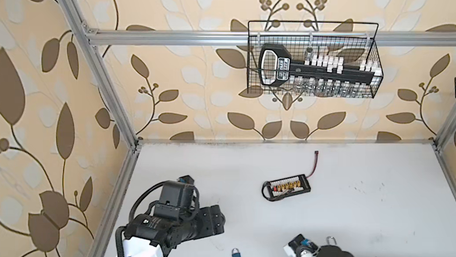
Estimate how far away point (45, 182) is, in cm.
80.8
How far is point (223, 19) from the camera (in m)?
0.91
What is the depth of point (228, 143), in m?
1.24
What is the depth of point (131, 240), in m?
0.53
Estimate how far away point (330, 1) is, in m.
0.87
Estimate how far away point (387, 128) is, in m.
1.23
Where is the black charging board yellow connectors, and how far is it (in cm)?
(276, 190), 106.9 cm
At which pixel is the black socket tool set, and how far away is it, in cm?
(313, 75), 88.0 cm
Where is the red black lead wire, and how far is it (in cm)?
(316, 153), 119.0 cm
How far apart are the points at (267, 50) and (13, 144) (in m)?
0.62
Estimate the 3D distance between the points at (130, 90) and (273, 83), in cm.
52.0
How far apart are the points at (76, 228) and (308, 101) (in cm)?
83.4
